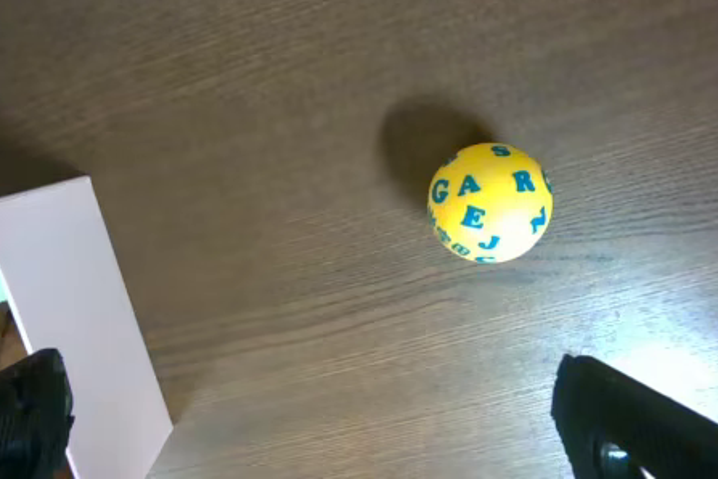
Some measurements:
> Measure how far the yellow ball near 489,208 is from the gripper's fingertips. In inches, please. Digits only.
7.5
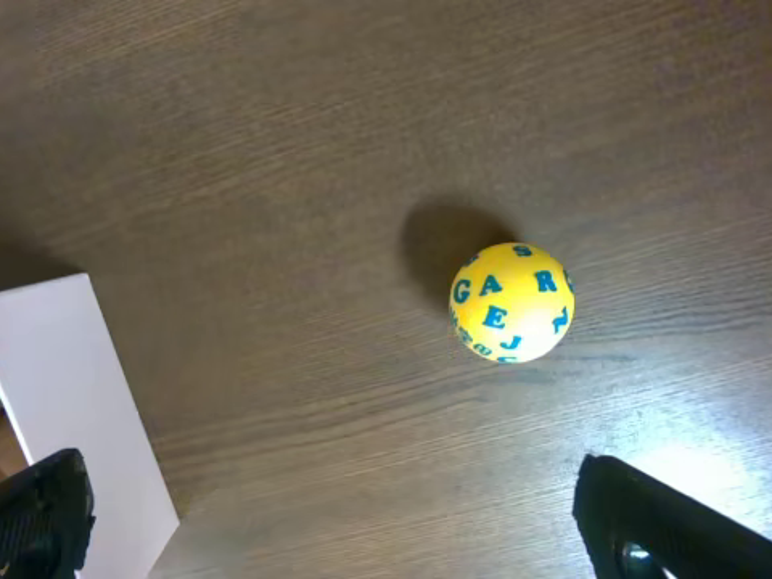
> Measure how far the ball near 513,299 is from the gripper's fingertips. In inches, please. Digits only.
7.5
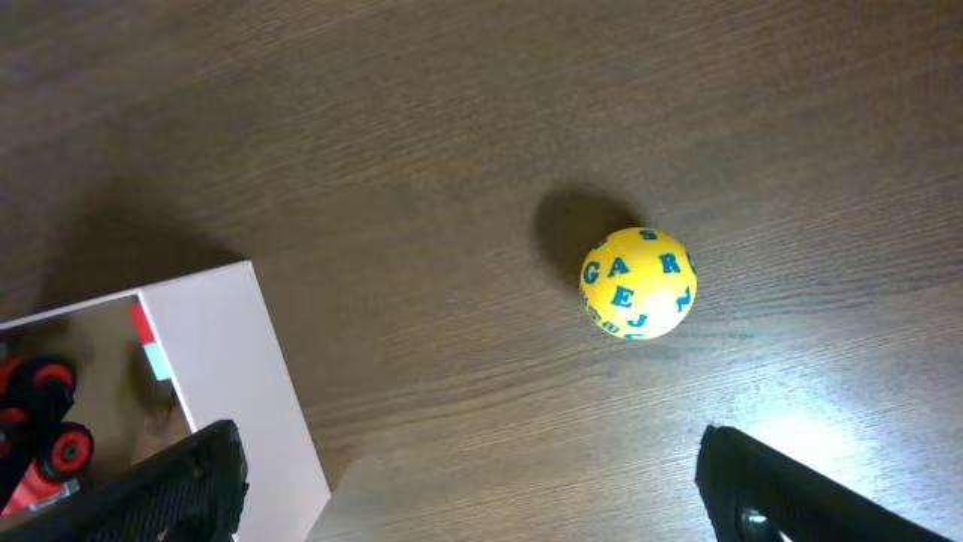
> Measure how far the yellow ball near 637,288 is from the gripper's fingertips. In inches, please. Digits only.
7.5
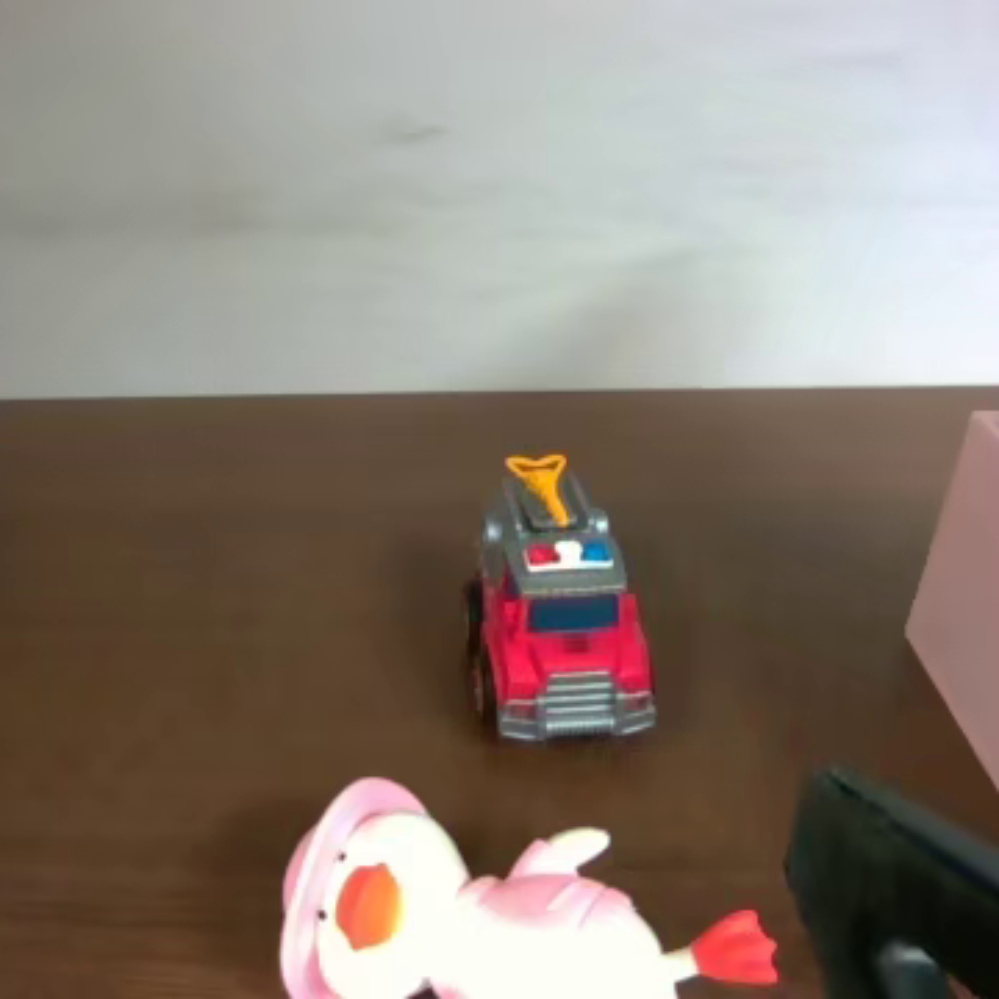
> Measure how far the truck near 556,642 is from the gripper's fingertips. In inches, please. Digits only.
9.5
